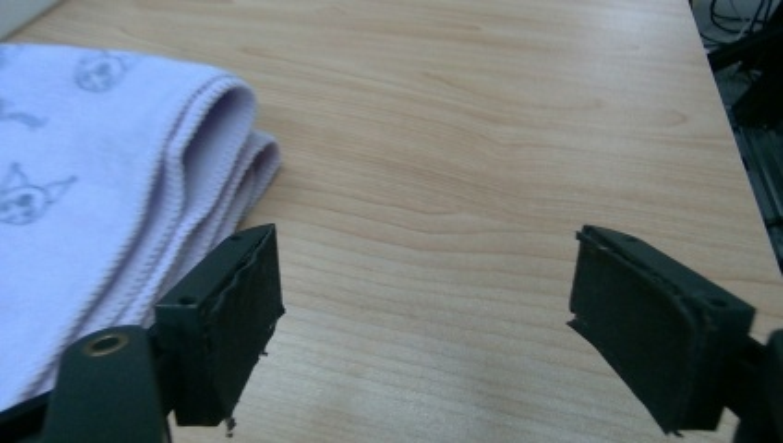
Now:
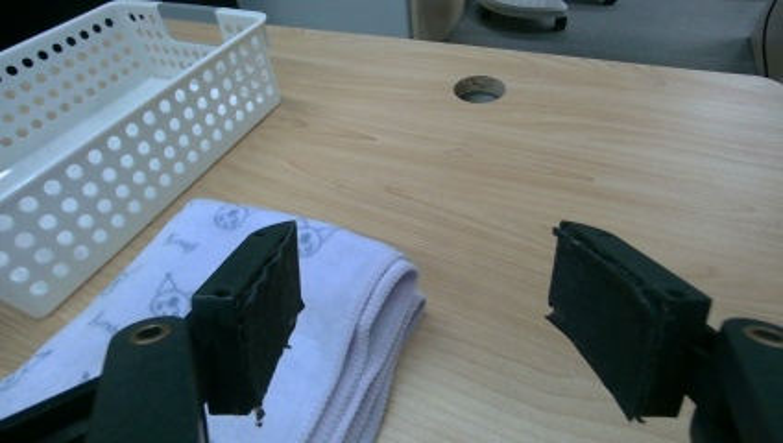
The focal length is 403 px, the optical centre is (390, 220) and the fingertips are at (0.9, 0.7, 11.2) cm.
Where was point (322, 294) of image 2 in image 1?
[119, 129]
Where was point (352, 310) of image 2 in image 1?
[157, 136]
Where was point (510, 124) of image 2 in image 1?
out of view
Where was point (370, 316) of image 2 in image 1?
[181, 140]
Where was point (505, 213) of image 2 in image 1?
[382, 64]
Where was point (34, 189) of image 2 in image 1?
out of view
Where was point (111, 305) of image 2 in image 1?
out of view
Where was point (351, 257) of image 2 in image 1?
[162, 81]
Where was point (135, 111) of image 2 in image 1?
out of view
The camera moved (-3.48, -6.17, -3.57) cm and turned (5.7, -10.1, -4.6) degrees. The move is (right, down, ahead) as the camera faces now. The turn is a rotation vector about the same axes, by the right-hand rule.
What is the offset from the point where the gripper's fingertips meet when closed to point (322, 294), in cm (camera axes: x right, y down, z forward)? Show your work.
In image 1: (119, 129)
Lens distortion: small
With the camera's turn undone = (119, 129) rotated by (-5.7, 10.1, 4.6) degrees = (221, 160)
Disparity in y = 160 - 294 = -134 px
Pixels from centre = 160 - 220 = -60 px
Depth = (focal length * move down - pixels from centre * move ahead) / disparity = (403 * (-6.17) - (-60) * (-3.57)) / (-134) = (-2486.51 - 214.2) / (-134) = -2700.71 / (-134) = 20.2 cm
Right of the camera = (x - centre x) * depth / focal length = (322 - 390) * 20.2 / 403 = -3.4 cm
Down from the camera = (y - centre y) * depth / focal length = (294 - 220) * 20.2 / 403 = 3.7 cm
Offset = (right, down, depth) - fingertips = (-3.4, 3.7, 20.2) - (0.9, 0.7, 11.2) = (-4.3, 3.0, 9.0) cm
Between the fingers? no
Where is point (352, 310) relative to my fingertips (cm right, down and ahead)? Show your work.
In image 1: (157, 136)
Lens distortion: small
With the camera's turn undone = (157, 136) rotated by (-5.7, 10.1, 4.6) degrees = (252, 168)
Disparity in y = 168 - 310 = -142 px
Pixels from centre = 168 - 220 = -52 px
Depth = (focal length * move down - pixels from centre * move ahead) / disparity = (403 * (-6.17) - (-52) * (-3.57)) / (-142) = (-2486.51 - 185.64) / (-142) = -2672.15 / (-142) = 18.8 cm
Right of the camera = (x - centre x) * depth / focal length = (352 - 390) * 18.8 / 403 = -1.8 cm
Down from the camera = (y - centre y) * depth / focal length = (310 - 220) * 18.8 / 403 = 4.2 cm
Offset = (right, down, depth) - fingertips = (-1.8, 4.2, 18.8) - (0.9, 0.7, 11.2) = (-2.7, 3.5, 7.6) cm
Between the fingers? no
